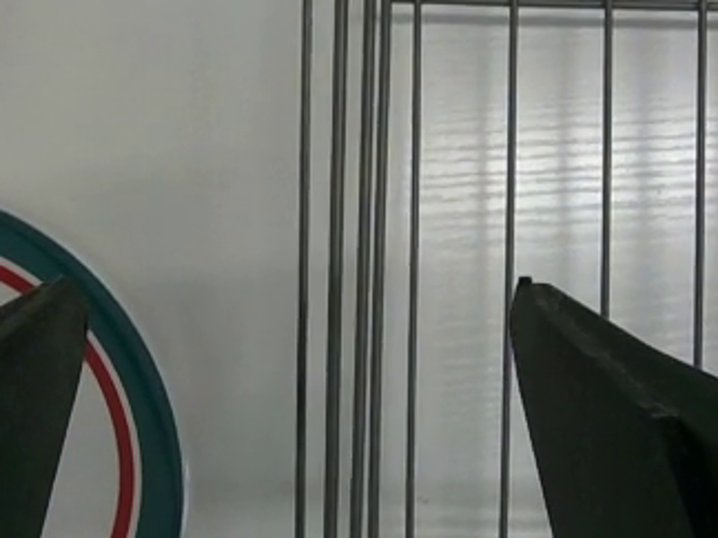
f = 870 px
Question: If I'm looking through this camera, how far away is the surface at (216, 452) in centimetres?
Answer: Roughly 30.0cm from the viewpoint.

Question: What depth would a depth sensor at the camera report for the surface at (118, 359) in centimetres?
Answer: Around 29.3cm.

Question: is the surface at (127, 153) further away than 40cm from cam
Answer: no

